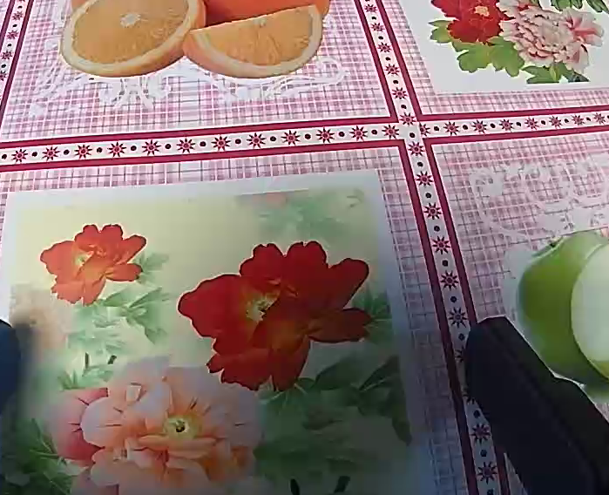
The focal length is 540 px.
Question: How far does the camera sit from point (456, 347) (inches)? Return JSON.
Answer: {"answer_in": 4.6}

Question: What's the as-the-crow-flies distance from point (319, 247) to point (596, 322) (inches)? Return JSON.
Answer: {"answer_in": 2.9}

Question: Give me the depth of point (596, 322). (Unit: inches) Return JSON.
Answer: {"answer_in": 4.8}

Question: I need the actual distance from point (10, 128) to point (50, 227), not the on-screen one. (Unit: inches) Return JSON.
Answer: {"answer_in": 1.4}

